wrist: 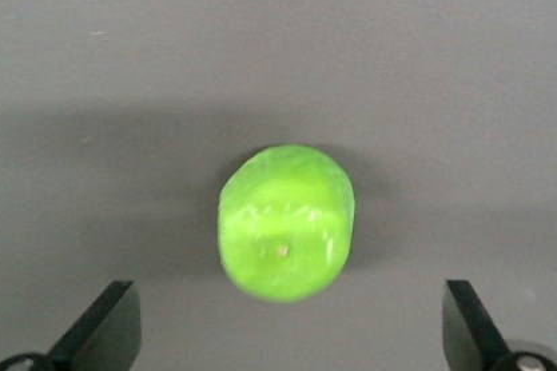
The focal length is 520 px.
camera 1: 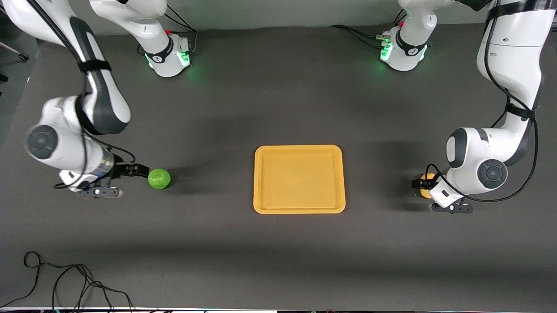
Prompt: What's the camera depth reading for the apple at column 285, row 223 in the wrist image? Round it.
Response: 23 centimetres.

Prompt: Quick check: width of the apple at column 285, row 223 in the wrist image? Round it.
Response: 6 centimetres.

